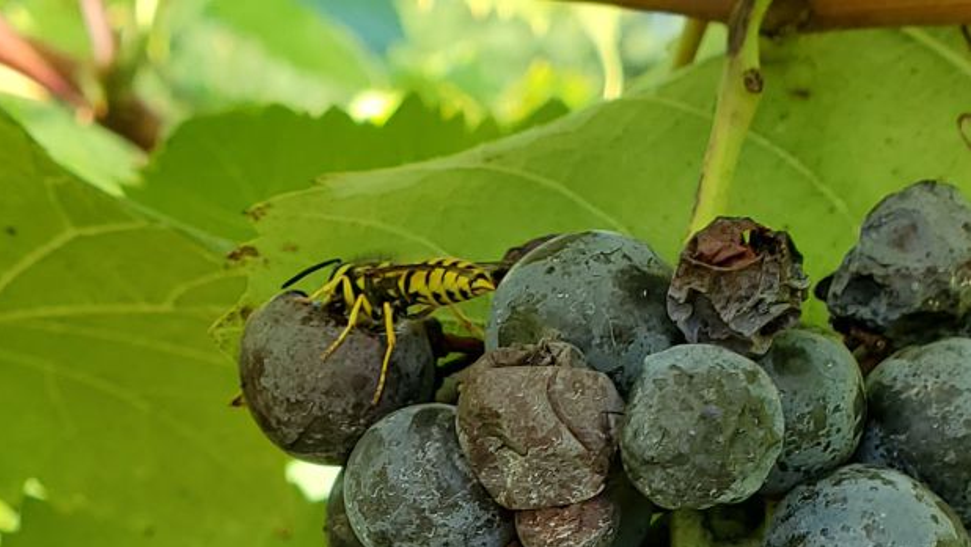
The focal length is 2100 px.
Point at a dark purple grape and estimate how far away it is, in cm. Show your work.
Location: (329, 384)
Edges: (239, 371), (434, 384)
Size in pixels = √((434 − 239)² + (384 − 371)²) = 195 px
Real size ≈ 1.3 cm
Depth = focal length × real size ÷ size in pixels = 2100 × 1.3 ÷ 195 = 14.0 cm
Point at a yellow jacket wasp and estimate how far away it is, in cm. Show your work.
Location: (398, 293)
Edges: (285, 288), (503, 274)
Size in pixels = √((503 − 285)² + (288 − 274)²) = 218 px
Real size ≈ 1.5 cm
Depth = focal length × real size ÷ size in pixels = 2100 × 1.5 ÷ 218 = 14.4 cm
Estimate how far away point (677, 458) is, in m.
0.125
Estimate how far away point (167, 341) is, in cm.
21.0
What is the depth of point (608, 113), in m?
0.181
